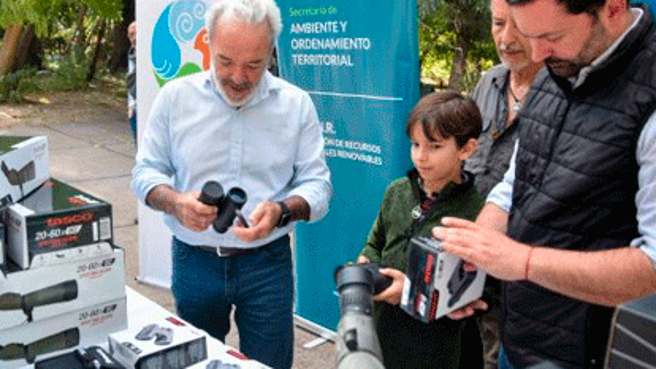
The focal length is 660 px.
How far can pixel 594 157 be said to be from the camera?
1.42 meters

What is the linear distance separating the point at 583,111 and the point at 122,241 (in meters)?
4.86

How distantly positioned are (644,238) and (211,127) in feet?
4.40

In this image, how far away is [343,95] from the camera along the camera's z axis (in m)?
3.45

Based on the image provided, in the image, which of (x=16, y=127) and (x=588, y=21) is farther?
(x=16, y=127)

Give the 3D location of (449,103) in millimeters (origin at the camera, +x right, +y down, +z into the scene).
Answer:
(370, -249, 2071)

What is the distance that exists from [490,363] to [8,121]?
10.9 m

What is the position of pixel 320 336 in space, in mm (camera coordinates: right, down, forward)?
(-46, 907, 3963)

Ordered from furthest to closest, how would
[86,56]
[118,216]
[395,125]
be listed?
1. [86,56]
2. [118,216]
3. [395,125]

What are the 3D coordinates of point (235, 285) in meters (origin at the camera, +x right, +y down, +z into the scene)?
(-0.32, 0.34, 2.23)

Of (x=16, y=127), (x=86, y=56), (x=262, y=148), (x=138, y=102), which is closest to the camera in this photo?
(x=262, y=148)

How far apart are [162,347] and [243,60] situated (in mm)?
889

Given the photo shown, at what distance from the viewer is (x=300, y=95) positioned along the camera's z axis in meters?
2.31

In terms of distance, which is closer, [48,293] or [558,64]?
[558,64]

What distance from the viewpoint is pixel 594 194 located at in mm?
1444

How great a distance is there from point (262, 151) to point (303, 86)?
58.8 inches

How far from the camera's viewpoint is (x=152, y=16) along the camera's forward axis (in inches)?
160

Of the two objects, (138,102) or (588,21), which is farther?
(138,102)

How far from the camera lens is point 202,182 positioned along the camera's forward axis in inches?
88.0

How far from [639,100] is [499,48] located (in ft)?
3.69

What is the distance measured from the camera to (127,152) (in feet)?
30.7

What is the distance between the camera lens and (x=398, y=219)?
85.1 inches

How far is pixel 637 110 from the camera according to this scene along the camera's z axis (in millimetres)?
1365
